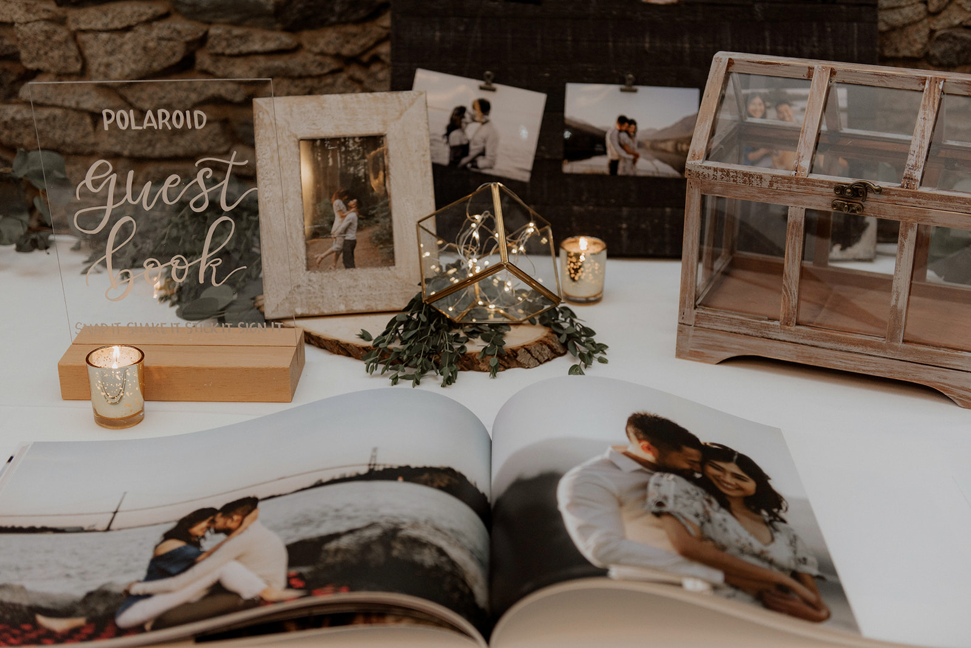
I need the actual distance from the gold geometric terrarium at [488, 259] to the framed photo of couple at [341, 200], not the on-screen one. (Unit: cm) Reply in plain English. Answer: That's roughly 17 cm.
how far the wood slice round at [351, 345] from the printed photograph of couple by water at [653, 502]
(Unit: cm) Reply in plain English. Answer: About 39 cm, straight-line.
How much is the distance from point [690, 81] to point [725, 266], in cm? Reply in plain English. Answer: It's about 26 cm.
